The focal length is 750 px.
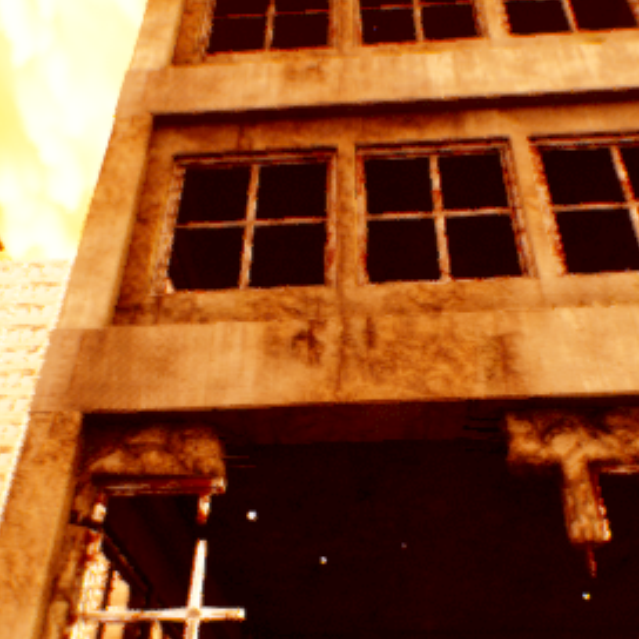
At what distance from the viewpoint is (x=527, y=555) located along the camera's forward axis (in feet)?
22.2

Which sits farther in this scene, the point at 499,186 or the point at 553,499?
the point at 499,186

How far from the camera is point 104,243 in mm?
5586

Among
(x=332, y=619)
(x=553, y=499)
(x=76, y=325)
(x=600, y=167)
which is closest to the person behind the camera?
(x=76, y=325)

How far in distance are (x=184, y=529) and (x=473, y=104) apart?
4.29 meters

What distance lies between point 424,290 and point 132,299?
2.03m

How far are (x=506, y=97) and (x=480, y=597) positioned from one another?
4.91 m

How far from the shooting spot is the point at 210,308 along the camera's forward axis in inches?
206

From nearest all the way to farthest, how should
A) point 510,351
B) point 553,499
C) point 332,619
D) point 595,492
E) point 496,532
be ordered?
point 595,492
point 510,351
point 553,499
point 496,532
point 332,619

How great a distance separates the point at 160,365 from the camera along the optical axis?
478 centimetres

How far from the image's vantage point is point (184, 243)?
737 cm

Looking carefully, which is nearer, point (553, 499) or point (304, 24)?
point (553, 499)

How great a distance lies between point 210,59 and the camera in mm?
7287

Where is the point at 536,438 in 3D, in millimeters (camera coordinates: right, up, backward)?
(1289, -717, -4353)

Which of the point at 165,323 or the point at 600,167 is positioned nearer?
the point at 165,323

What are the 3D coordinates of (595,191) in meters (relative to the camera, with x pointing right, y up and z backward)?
(2.69, 1.20, -7.39)

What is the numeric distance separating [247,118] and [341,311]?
7.54 ft

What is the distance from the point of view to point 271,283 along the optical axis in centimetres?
844

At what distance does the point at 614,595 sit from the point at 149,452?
217 inches

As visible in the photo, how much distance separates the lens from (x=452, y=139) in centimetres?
623

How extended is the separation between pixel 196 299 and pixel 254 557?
2.86 meters

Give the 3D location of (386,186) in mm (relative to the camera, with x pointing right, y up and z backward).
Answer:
(657, 1235, -7413)

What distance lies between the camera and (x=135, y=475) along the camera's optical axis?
4.45 meters
